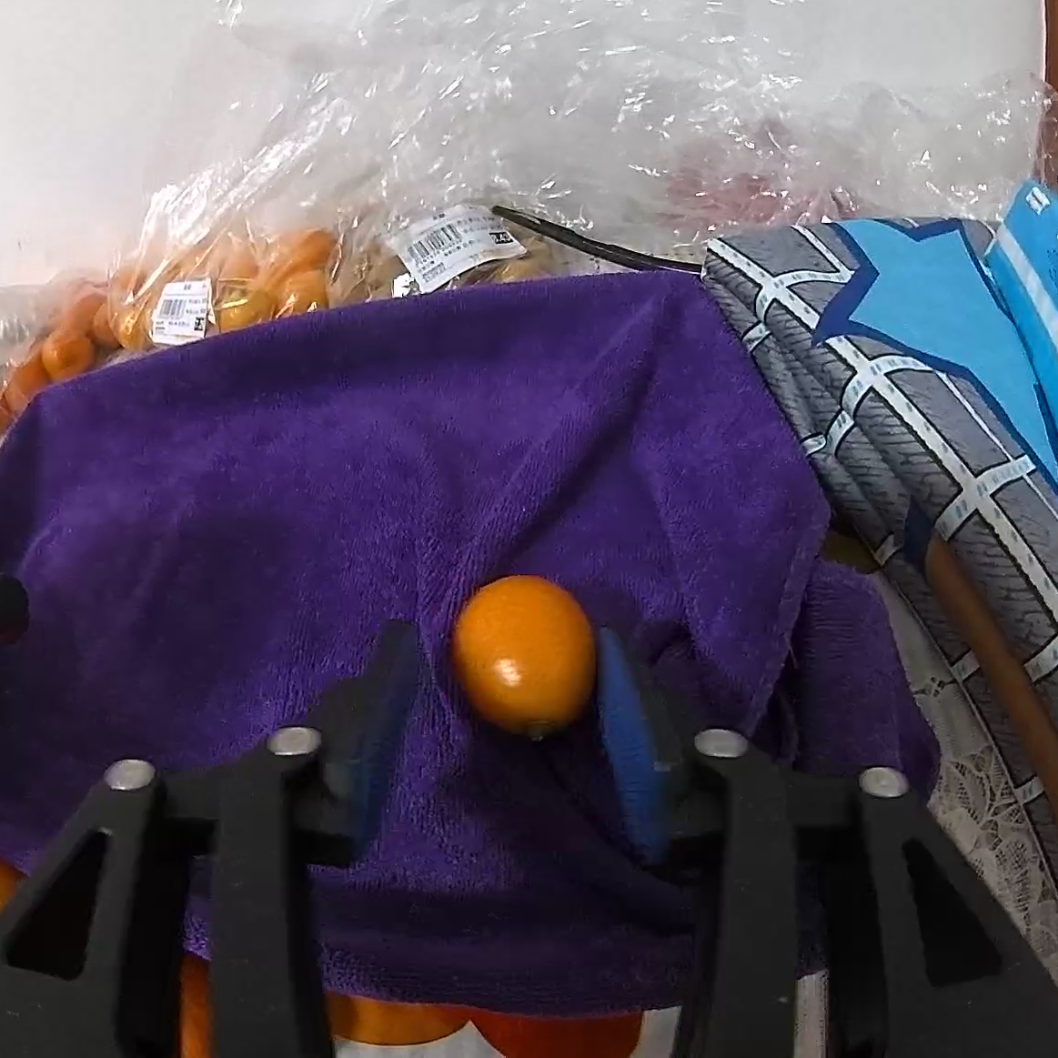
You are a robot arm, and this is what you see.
Input: How far does the camera sit from the purple towel, in millimeters?
Output: around 185 millimetres
Input: How far does the camera sit from the small orange at x=523, y=649, in millimeters?
Output: around 105 millimetres
Input: is the small orange at x=523, y=649 over 10 millimetres wide
(Y/N)
Output: Y
Input: How long would a straight line from the small orange at x=523, y=649 to the purple towel at x=215, y=518 be, in millimeters?
Output: around 138 millimetres
